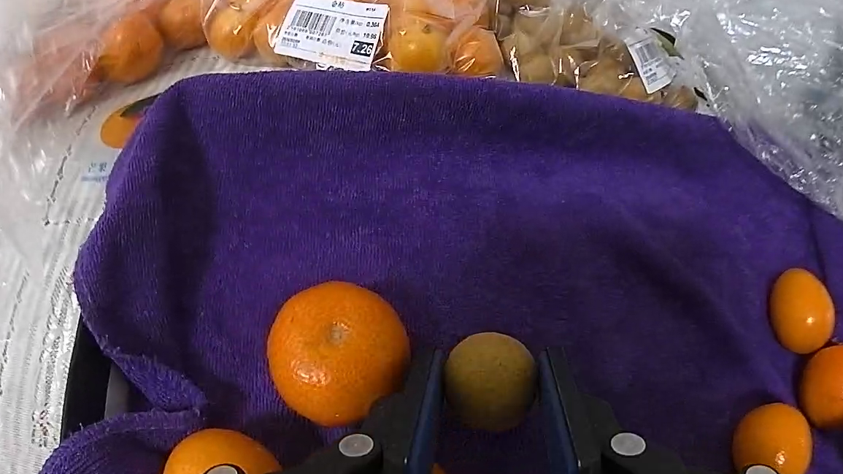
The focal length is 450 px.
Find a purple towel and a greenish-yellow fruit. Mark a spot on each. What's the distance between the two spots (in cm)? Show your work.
Purple towel: pixel (466, 192), depth ≈ 18.4 cm
Greenish-yellow fruit: pixel (488, 380), depth ≈ 11.1 cm
Offset in the image plane ≈ 5.7 cm
Depth offset = 18.4 − 11.1 = 7.3 cm
Straight-line distance = √(offset in the image plane² + depth offset²) = √(5.7² + 7.3²) = 9.3 cm
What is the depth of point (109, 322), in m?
0.093
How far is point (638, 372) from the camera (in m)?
0.154
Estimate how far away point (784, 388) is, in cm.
15.8
